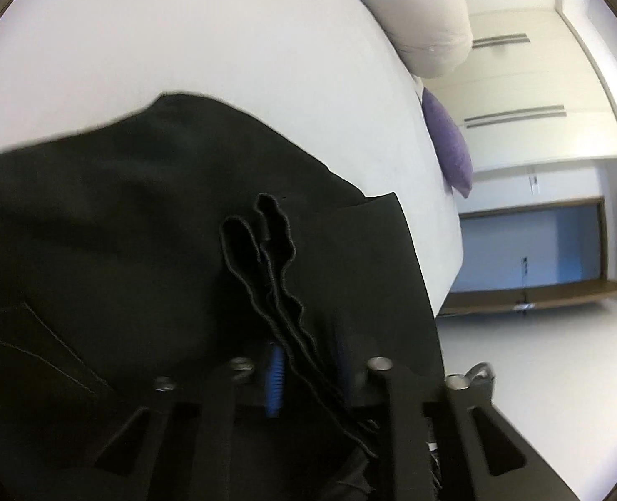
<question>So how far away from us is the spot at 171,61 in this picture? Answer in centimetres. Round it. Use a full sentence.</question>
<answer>The estimated depth of the spot at 171,61 from the camera is 9 cm.</answer>
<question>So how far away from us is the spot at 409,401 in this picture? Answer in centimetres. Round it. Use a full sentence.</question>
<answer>The estimated depth of the spot at 409,401 from the camera is 6 cm.</answer>
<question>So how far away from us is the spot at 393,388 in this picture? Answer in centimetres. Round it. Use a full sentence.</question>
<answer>The estimated depth of the spot at 393,388 from the camera is 7 cm.</answer>
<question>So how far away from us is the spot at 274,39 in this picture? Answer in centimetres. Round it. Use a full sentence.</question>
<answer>The estimated depth of the spot at 274,39 from the camera is 15 cm.</answer>
